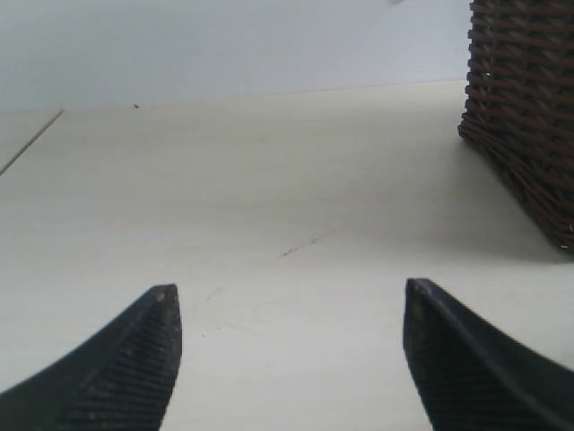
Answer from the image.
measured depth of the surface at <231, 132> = 23.2 inches
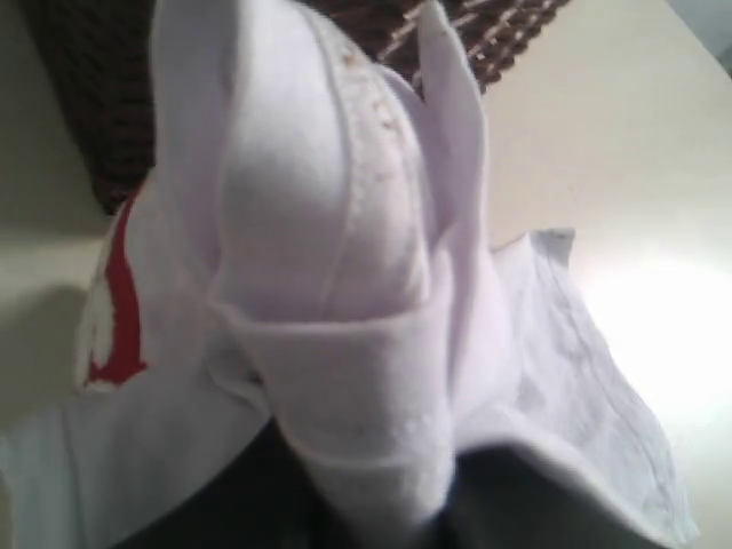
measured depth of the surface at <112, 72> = 8.8 inches
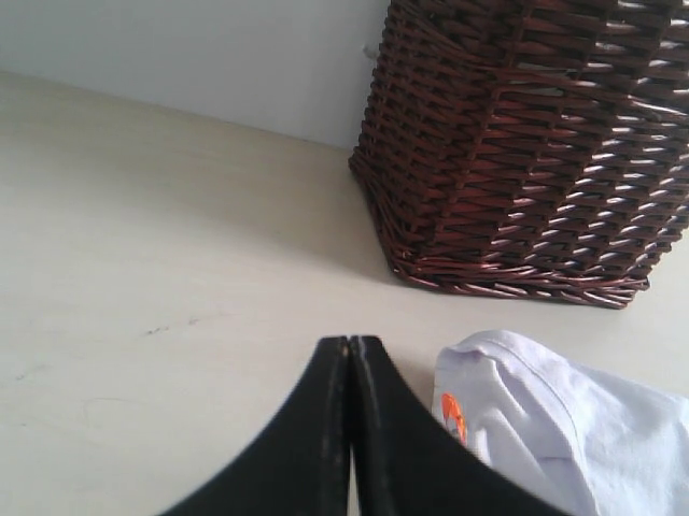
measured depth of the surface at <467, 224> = 17.0 inches
